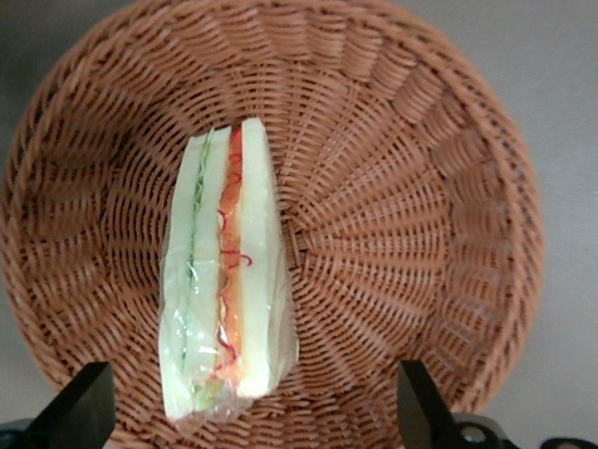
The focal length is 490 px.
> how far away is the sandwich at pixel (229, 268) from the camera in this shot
Around 22.6 cm.
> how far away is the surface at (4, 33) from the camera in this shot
Around 29.9 cm.
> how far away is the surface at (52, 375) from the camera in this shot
Around 29.3 cm.
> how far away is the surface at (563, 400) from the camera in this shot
Around 32.5 cm.
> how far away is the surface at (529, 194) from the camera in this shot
Around 24.2 cm.
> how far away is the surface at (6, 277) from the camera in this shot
Around 27.7 cm.
